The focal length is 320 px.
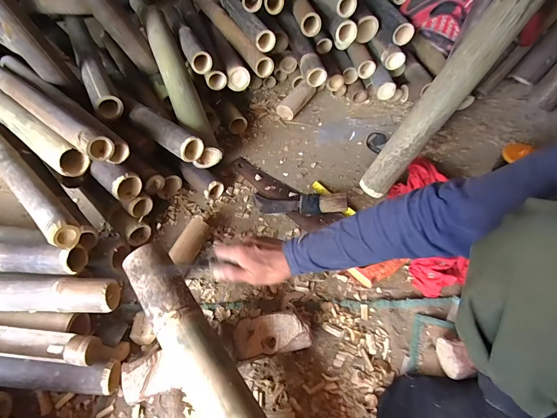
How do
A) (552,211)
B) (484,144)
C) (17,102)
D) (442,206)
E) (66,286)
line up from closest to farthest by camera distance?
(552,211), (442,206), (66,286), (17,102), (484,144)

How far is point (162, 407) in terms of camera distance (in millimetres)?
552

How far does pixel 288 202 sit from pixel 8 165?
0.626m

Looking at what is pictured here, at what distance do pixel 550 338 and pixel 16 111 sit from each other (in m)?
1.007

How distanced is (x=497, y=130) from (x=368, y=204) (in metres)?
0.460

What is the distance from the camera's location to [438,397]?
0.518 metres

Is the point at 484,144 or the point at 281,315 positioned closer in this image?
the point at 281,315

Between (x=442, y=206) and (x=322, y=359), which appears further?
(x=322, y=359)

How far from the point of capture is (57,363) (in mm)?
530

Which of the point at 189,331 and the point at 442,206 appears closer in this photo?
the point at 442,206

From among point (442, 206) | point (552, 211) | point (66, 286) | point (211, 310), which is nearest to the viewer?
point (552, 211)

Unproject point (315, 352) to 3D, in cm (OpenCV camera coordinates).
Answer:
(6.7, 26.9, 61.0)

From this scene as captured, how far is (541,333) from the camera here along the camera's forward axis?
228mm

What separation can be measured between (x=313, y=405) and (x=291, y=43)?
958mm

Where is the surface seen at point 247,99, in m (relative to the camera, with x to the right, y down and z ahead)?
(-0.106, -0.363, 1.066)

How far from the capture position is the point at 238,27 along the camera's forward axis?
3.296 ft

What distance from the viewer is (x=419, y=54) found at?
1.064 metres

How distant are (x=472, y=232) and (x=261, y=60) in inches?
28.63

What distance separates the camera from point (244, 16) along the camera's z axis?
94.1cm

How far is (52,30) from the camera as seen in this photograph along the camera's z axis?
48.28 inches

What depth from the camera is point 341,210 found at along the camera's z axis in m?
0.767

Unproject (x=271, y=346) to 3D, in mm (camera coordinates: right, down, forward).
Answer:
(-15, 243, 571)

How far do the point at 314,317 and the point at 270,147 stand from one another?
506 mm
